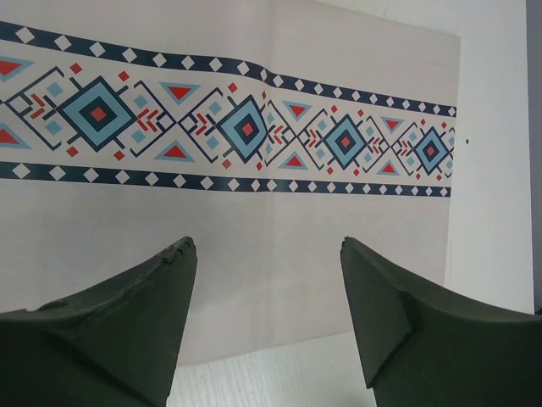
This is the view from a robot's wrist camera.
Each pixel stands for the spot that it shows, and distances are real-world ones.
### How far is it from pixel (x=318, y=226) over to pixel (x=117, y=163)?
6.3 inches

### How far does the camera sit from pixel (x=421, y=119)?
12.1 inches

### Tell me the distance from the viewpoint to pixel (x=318, y=226).
10.9 inches

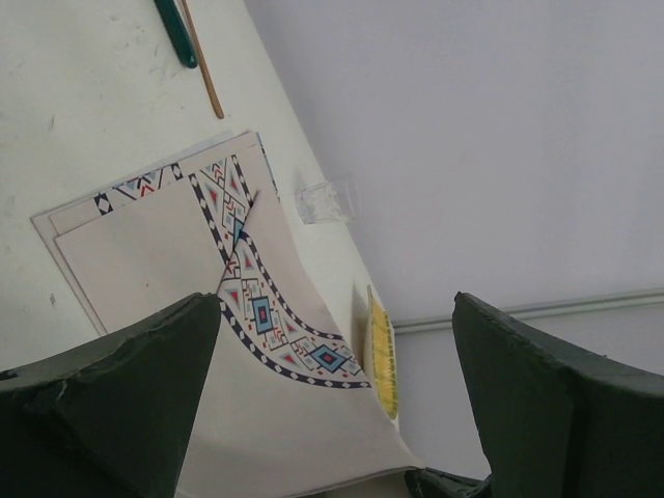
### How far is it from pixel (x=556, y=156) over to pixel (x=211, y=402)?
24.7 inches

### How far does the camera sit from pixel (x=211, y=402)?
11.1 inches

### Tell me the distance from the viewpoint to pixel (x=16, y=338).
6.7 inches

